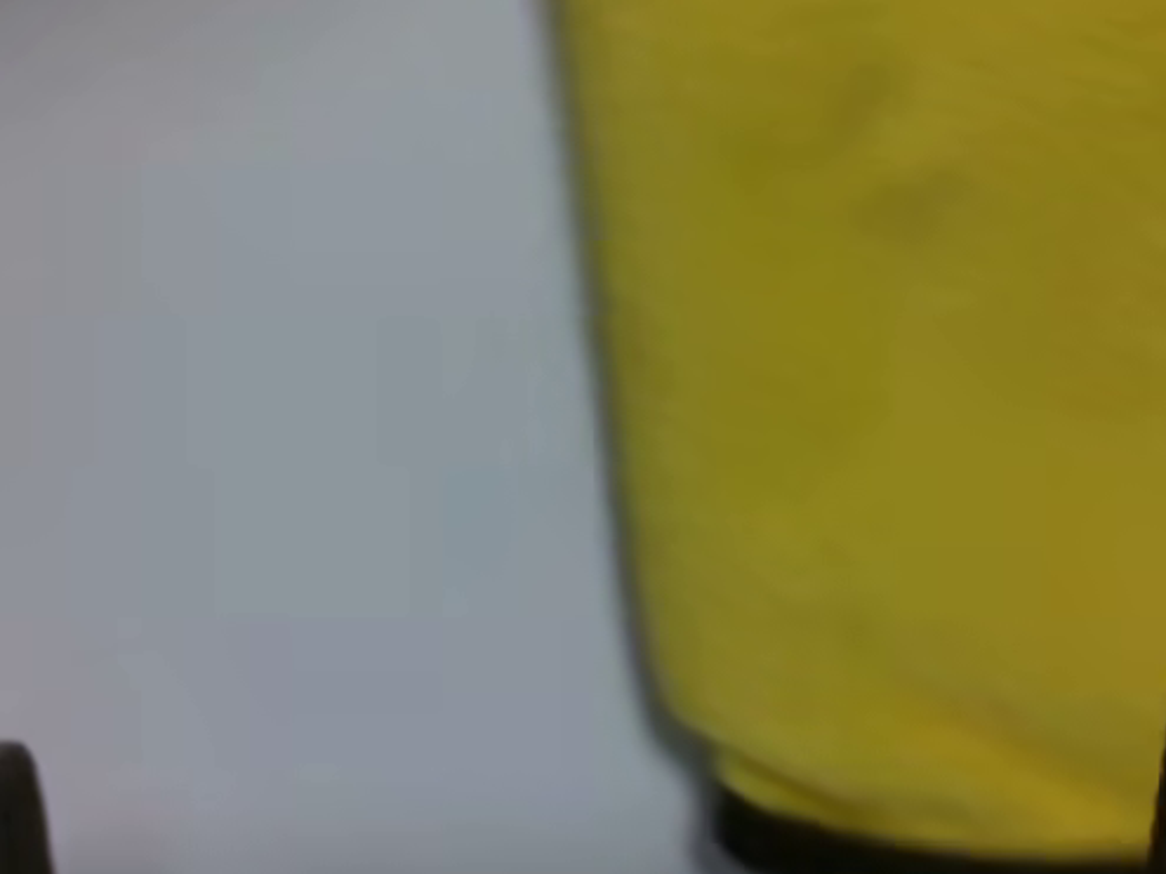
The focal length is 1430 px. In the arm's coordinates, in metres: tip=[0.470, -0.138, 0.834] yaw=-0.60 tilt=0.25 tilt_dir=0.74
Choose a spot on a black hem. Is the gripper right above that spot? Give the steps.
Black hem: at (811, 858)
Where the gripper would land: (556, 533)
Error right in the image ≈ 0.037 m
Error up in the image ≈ -0.047 m
Image right, in the arm's axes = (cos(yaw), sin(yaw)) = (cos(-0.60), sin(-0.60)) = (0.825, -0.565)
Image up, in the arm's axes = (-sin(yaw), cos(yaw)) = (0.565, 0.825)
Move = error right × image right + error up × image up = 0.037 × (0.825, -0.565) + (-0.047) × (0.565, 0.825) = (0.004, -0.060) m
New position = tip + move = (0.470, -0.138) + (0.004, -0.060) = (0.474, -0.198) m
Distance to move = √(0.004² + (-0.060)²) = 0.060 m
Lined up (within 0.02 m)? 0.060 ≥ 0.02, so no
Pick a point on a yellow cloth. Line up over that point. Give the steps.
Yellow cloth: at (995, 580)
Where the gripper would land: (556, 533)
Error right in the image ≈ 0.062 m
Error up in the image ≈ -0.005 m
Image right, in the arm's axes = (cos(yaw), sin(yaw)) = (cos(-0.60), sin(-0.60)) = (0.825, -0.565)
Image up, in the arm's axes = (-sin(yaw), cos(yaw)) = (0.565, 0.825)
Move = error right × image right + error up × image up = 0.062 × (0.825, -0.565) + (-0.005) × (0.565, 0.825) = (0.048, -0.039) m
New position = tip + move = (0.470, -0.138) + (0.048, -0.039) = (0.518, -0.177) m
Distance to move = √(0.048² + (-0.039)²) = 0.062 m
Lined up to begin with (within 0.02 m)? 0.062 ≥ 0.02, so no
